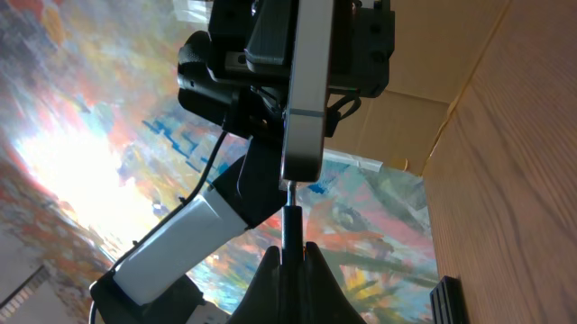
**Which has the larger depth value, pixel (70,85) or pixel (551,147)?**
Pixel (70,85).

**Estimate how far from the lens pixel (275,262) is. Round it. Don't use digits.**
Three inches.

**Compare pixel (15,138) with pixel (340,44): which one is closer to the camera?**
Pixel (340,44).

